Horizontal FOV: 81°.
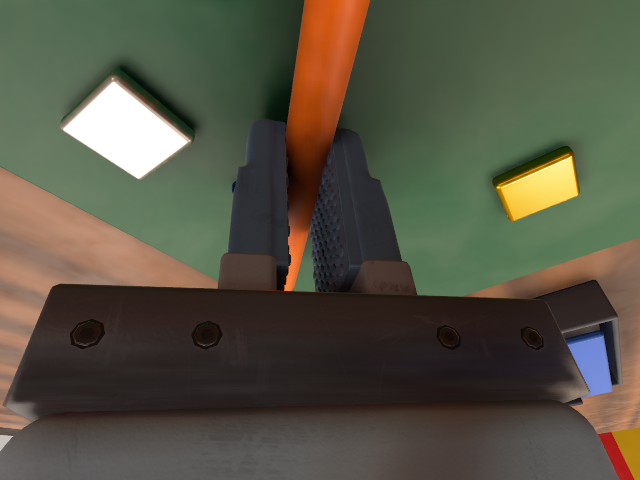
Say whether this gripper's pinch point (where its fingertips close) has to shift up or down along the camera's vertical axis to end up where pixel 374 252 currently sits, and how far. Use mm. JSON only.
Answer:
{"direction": "down", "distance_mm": 27}

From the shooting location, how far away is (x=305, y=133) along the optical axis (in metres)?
0.101

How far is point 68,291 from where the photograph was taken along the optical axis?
0.061m

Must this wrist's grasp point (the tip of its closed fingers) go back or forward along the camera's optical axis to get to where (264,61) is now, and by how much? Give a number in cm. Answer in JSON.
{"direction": "back", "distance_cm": 2.5}

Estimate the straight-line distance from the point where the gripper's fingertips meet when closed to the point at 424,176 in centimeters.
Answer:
5.0

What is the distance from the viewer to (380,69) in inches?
4.28

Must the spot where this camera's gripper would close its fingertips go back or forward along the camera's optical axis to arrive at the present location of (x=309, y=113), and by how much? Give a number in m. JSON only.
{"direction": "back", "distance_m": 0.033}

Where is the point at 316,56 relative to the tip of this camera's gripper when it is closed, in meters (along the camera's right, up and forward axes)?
(0.007, 0.018, -0.044)

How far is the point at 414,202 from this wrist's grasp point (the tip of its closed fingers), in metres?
0.054

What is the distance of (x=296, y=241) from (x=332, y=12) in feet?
0.258

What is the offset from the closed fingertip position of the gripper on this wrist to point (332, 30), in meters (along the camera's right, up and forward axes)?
(0.010, 0.021, -0.049)

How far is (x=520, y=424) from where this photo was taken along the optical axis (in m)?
0.062

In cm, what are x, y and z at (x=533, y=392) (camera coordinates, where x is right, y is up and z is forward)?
(3.8, -2.7, 6.6)

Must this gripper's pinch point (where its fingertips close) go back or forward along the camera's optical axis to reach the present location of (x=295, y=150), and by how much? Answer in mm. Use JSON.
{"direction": "back", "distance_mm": 23}

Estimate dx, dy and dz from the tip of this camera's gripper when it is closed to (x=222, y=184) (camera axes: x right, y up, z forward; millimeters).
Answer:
(-29, -3, 11)

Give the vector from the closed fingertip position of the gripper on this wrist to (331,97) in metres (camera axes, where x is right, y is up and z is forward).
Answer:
(0.010, 0.011, -0.036)

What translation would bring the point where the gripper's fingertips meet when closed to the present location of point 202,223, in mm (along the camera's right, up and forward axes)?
(-42, -17, 28)

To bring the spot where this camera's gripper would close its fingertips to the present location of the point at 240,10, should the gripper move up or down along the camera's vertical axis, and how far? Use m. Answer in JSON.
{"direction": "up", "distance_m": 0.033}
